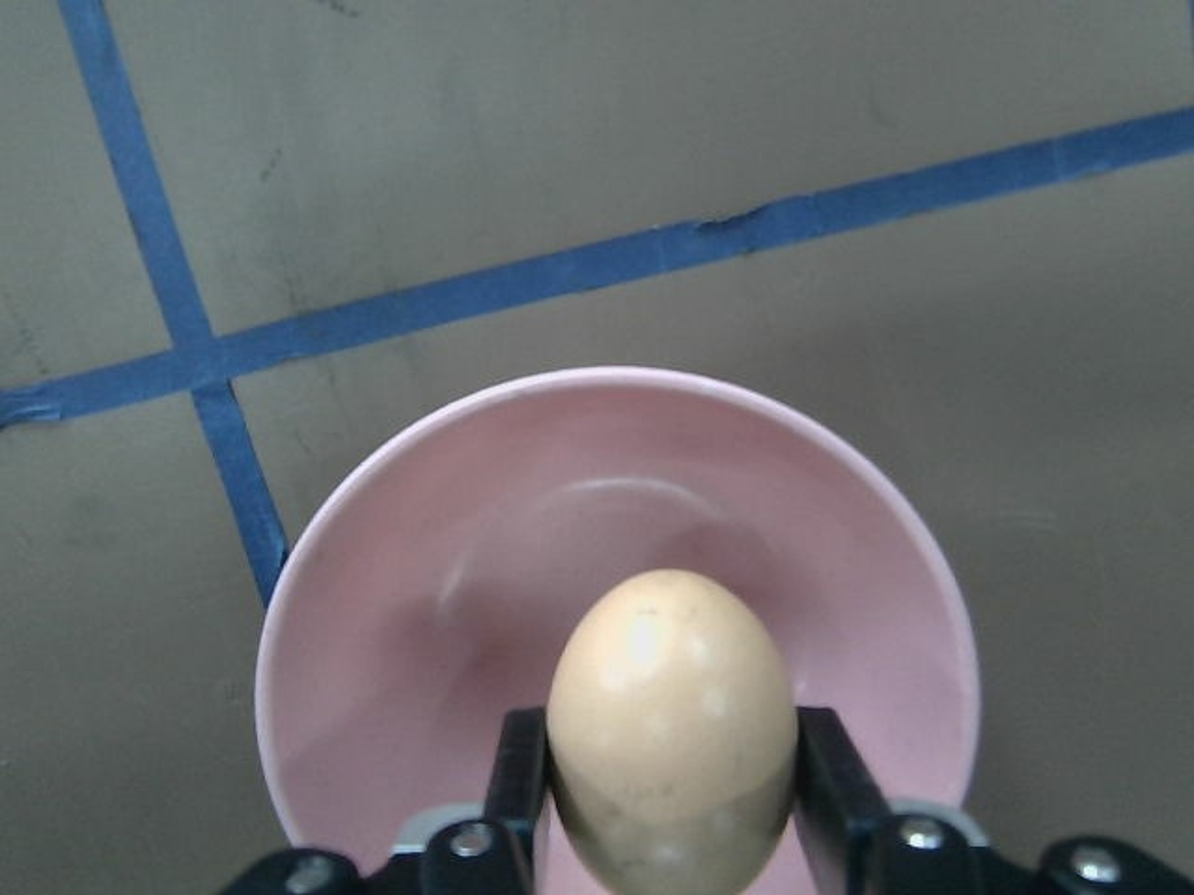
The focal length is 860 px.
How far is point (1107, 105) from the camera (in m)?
0.193
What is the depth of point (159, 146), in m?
0.197
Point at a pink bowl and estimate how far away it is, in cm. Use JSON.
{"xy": [437, 586], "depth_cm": 20.2}
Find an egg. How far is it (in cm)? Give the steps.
Pixel: (668, 703)
Opposite edges: (549, 731), (795, 731)
Span in the image = 795 - 549 = 246 px
Physical span ≈ 4.0 cm
Distance = focal length · physical span / span in the image = 860 · 4.0 / 246 = 14.0 cm
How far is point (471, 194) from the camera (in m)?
0.197
